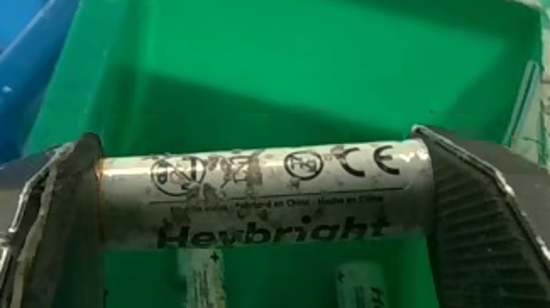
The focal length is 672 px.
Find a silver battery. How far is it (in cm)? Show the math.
Pixel: (261, 193)
Edge pixels: (263, 150), (268, 243)
Size in pixels = √((268 - 263)² + (243 - 150)²) = 93 px
True size ≈ 1.3 cm
Depth = focal length · true size / size in pixels = 672 · 1.3 / 93 = 9.4 cm
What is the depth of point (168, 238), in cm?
9.5
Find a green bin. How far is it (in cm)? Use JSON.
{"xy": [322, 19], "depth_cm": 17.5}
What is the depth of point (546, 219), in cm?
6.7
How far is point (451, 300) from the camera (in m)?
0.08
